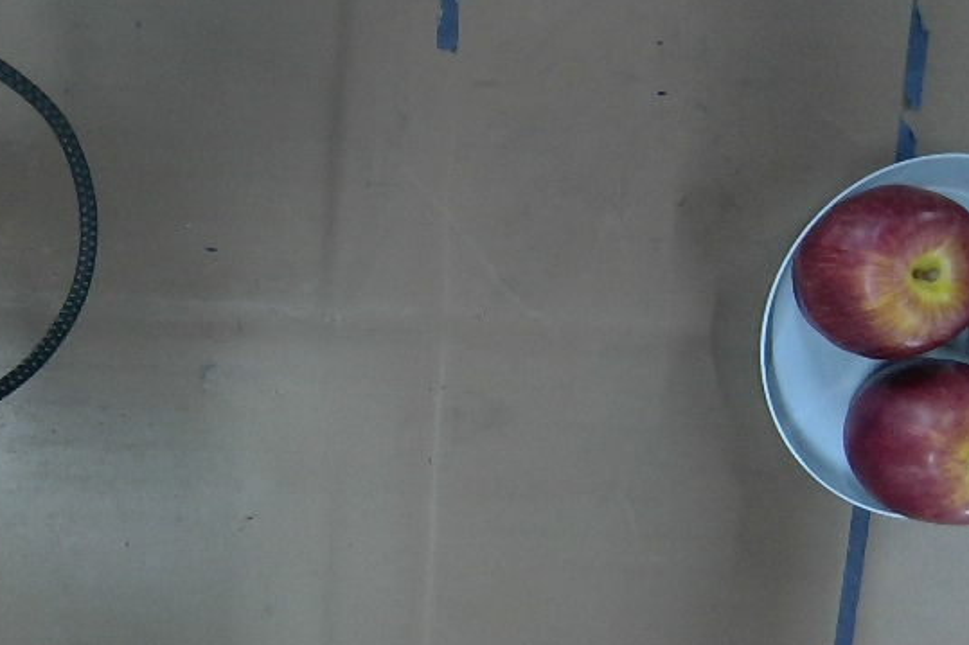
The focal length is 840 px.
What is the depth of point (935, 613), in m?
0.46
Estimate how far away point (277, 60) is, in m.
0.41
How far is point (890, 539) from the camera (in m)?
0.45
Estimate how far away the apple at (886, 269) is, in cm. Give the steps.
True size ≈ 7.7 cm
Opposite edges: (886, 185), (886, 358)
Size in pixels = 358 - 185 = 173 px
Distance = focal length * true size / size in pixels = 840 * 7.7 / 173 = 37.4 cm
